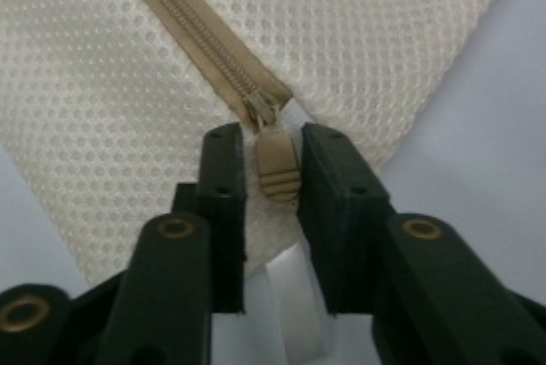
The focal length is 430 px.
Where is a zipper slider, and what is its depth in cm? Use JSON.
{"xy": [277, 166], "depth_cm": 9.4}
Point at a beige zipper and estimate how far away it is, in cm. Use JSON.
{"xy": [248, 86], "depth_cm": 10.5}
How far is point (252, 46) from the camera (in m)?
0.106
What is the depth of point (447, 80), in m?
0.128
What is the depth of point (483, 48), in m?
0.132
